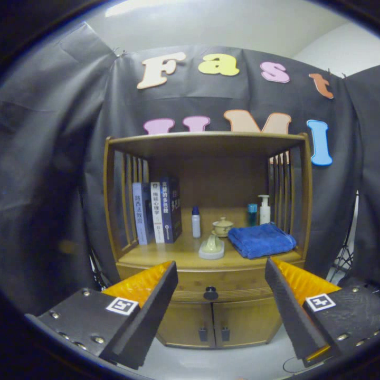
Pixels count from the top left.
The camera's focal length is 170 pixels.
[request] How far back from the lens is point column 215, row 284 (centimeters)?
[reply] Around 39.2 centimeters
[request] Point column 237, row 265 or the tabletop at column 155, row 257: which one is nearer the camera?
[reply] Point column 237, row 265
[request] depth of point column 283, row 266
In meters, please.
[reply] Around 0.111 meters
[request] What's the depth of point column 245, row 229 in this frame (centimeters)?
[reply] Around 54.3 centimeters
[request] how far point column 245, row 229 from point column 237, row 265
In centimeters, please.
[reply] Around 17.6 centimeters
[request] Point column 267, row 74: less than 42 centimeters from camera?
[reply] No
